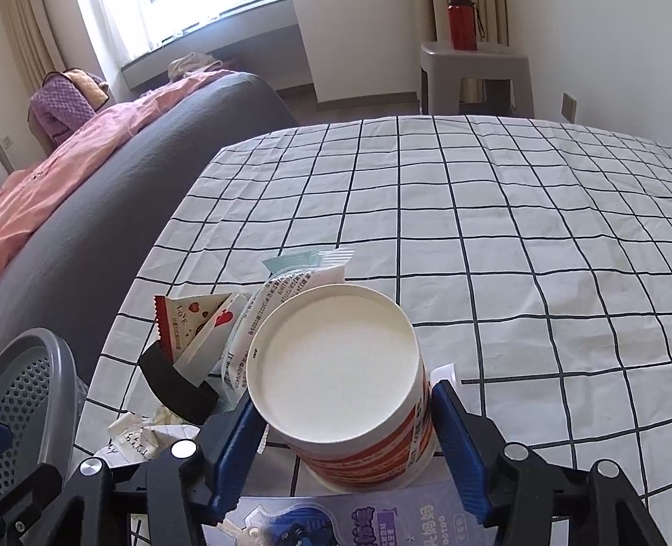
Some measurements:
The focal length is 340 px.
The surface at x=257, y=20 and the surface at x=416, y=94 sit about 42.4 inches from each other.
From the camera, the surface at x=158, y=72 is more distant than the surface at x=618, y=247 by 64.2 inches.
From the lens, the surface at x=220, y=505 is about 2.4 inches away.
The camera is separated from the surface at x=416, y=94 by 64.8 inches.
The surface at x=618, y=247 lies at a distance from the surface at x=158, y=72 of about 103.6 inches.
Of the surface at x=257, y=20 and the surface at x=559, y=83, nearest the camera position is the surface at x=559, y=83.
